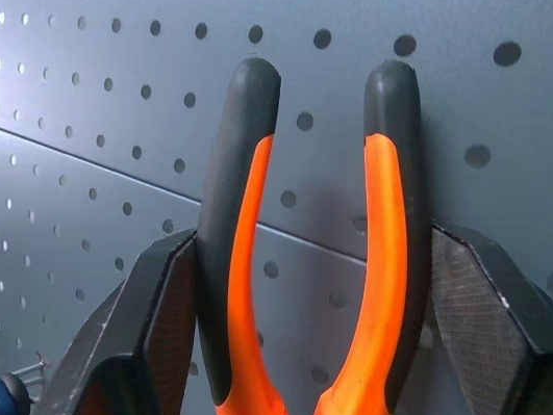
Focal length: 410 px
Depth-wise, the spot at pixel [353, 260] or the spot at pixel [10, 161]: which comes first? the spot at pixel [353, 260]
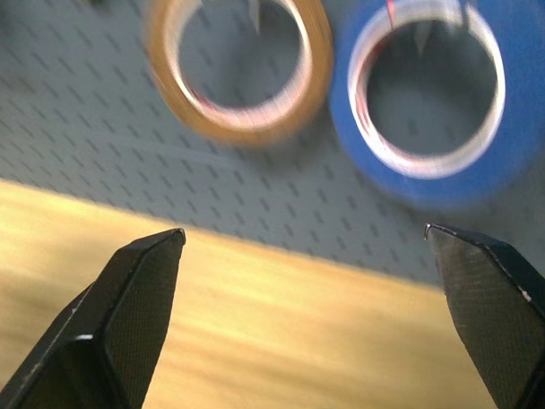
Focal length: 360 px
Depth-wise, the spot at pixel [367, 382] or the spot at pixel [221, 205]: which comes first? the spot at pixel [367, 382]
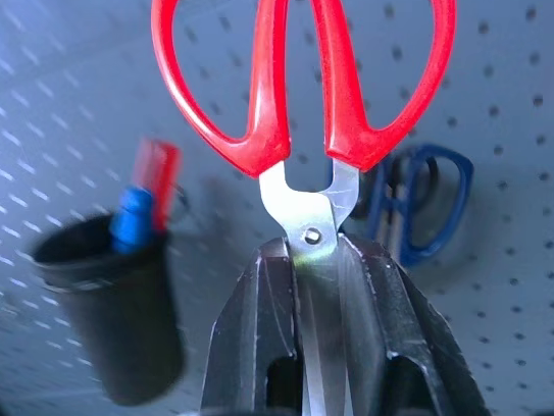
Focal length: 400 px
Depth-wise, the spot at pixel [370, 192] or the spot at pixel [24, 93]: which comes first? the spot at pixel [370, 192]
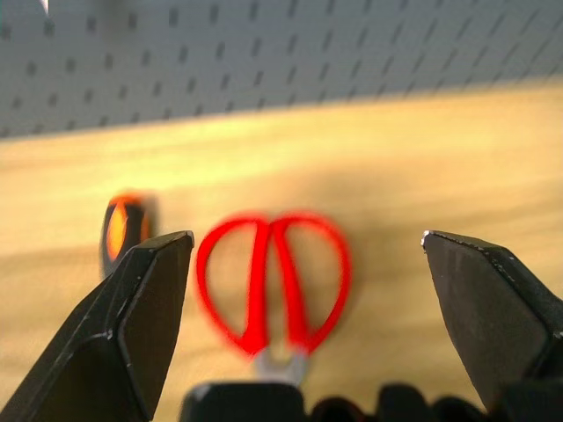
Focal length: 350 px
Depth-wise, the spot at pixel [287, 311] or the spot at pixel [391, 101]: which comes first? the spot at pixel [287, 311]
